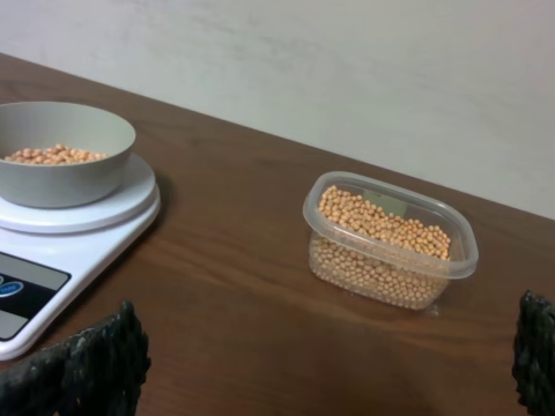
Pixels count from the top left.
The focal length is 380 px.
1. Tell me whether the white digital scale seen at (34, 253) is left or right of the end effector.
left
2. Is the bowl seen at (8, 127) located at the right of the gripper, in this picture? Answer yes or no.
No.
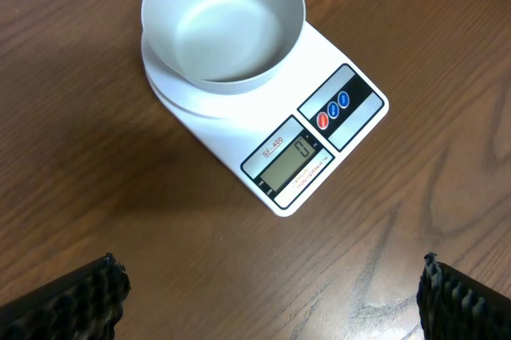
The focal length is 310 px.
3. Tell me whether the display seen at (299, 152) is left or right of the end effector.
right
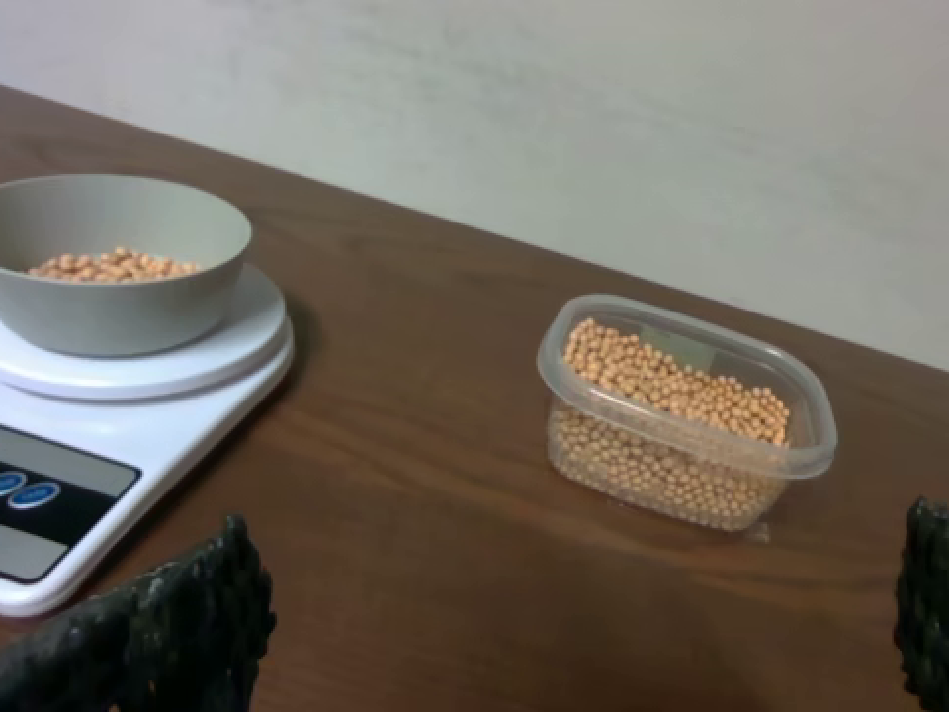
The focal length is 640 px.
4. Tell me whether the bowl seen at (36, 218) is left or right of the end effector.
left
